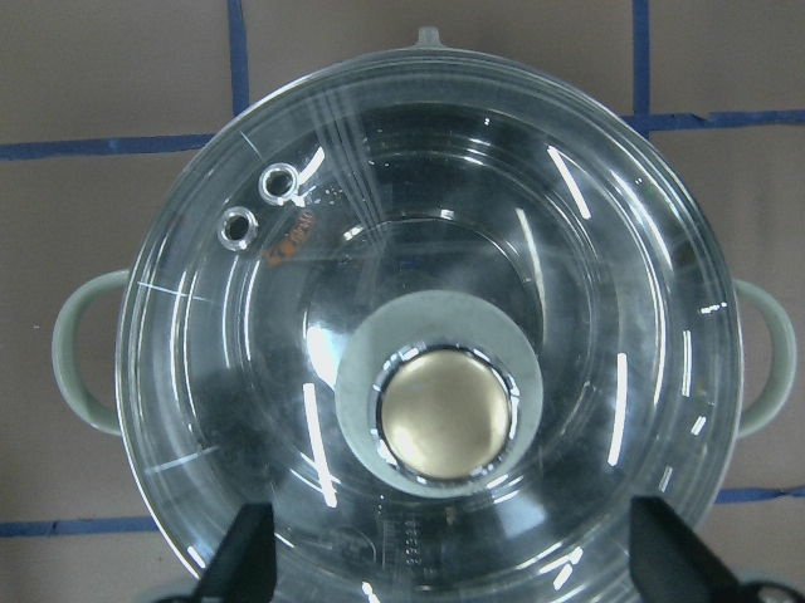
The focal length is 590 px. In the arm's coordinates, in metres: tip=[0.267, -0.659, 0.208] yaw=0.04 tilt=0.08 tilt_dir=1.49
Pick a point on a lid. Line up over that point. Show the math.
Lid: pixel (429, 320)
Going straight down, the gripper lands at: (444, 494)
Offset right in the picture ~ -0.003 m
Offset up in the picture ~ 0.051 m
Picture right, in the arm's axes = (cos(yaw), sin(yaw)) = (cos(0.04), sin(0.04)) = (0.999, 0.040)
Picture up, in the arm's axes = (-sin(yaw), cos(yaw)) = (-0.040, 0.999)
Move = offset right * picture right + offset up * picture up = -0.003 * (0.999, 0.040) + 0.051 * (-0.040, 0.999) = (-0.005, 0.051) m
Goal = tip + move = (0.267, -0.659) + (-0.005, 0.051) = (0.262, -0.608) m
Length of the move = sqrt((-0.005)**2 + 0.051**2) = 0.051 m
Lined up already (within 0.02 m)? 0.051 >= 0.02, so no
